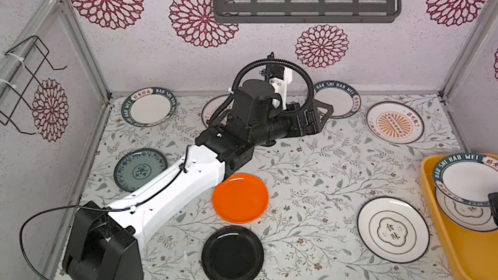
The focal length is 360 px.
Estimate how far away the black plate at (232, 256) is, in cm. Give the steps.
Physical size ≈ 14.9 cm
Opposite edges: (201, 256), (264, 256)
Size in the image = 264 - 201 = 63 px
Distance from the camera = focal length * physical size / size in the image = 360 * 14.9 / 63 = 85.1 cm
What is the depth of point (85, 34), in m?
1.095
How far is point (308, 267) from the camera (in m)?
0.872
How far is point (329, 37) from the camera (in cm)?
113.7
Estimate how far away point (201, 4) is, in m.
1.032
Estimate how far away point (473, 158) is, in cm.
91.7
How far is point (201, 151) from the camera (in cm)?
57.0
